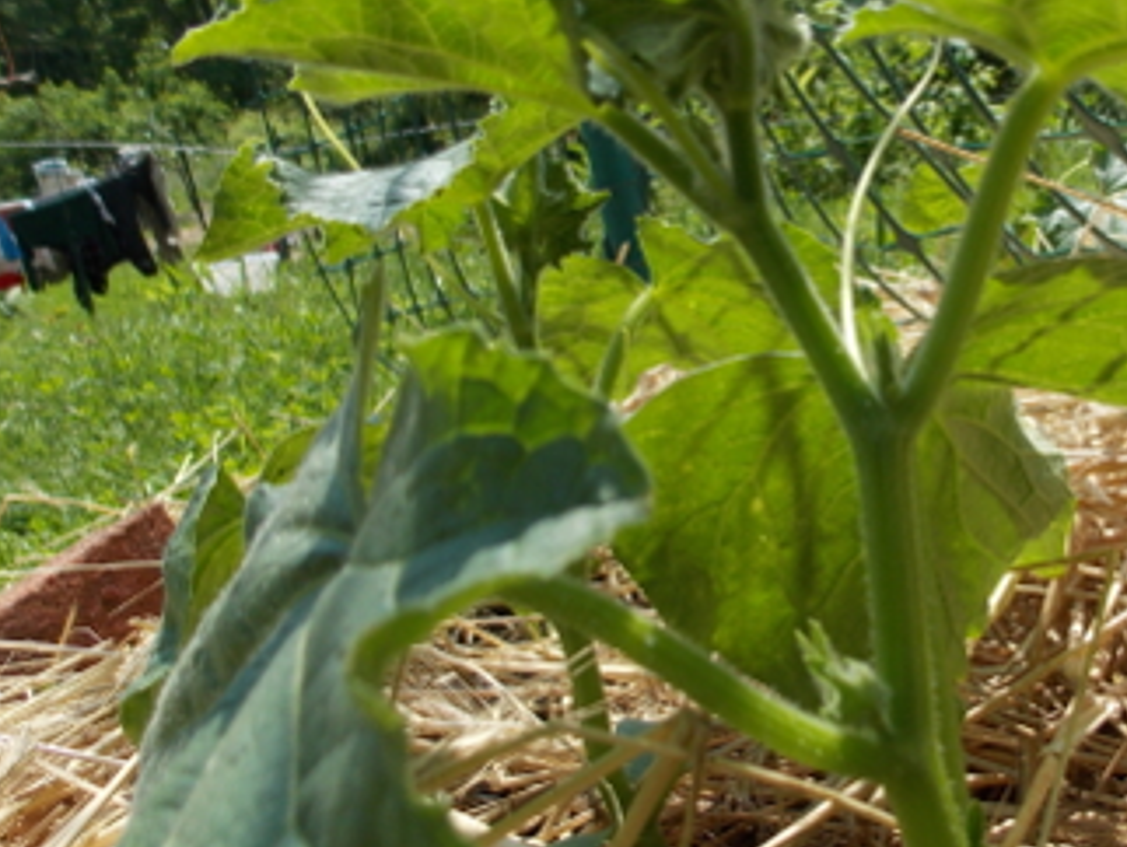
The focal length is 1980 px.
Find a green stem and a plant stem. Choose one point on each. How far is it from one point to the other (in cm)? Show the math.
Green stem: at (705, 677), depth ≈ 28.5 cm
Plant stem: at (939, 771), depth ≈ 29.4 cm
Gap across the image ≈ 3.7 cm
Depth gap = 29.4 − 28.5 = 0.9 cm
Total distance = √(gap across the image² + depth gap²) = √(3.7² + 0.9²) = 3.8 cm
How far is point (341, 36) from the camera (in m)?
0.302
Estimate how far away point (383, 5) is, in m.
0.299
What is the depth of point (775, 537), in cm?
35.4
